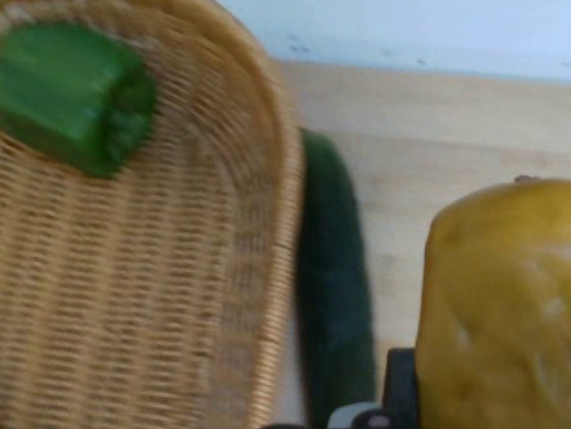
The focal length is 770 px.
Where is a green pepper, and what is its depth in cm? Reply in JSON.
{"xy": [72, 96], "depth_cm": 39.3}
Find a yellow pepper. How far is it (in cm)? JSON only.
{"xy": [530, 335], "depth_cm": 15.2}
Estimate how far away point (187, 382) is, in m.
0.407
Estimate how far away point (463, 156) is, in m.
0.445
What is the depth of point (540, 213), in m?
0.158
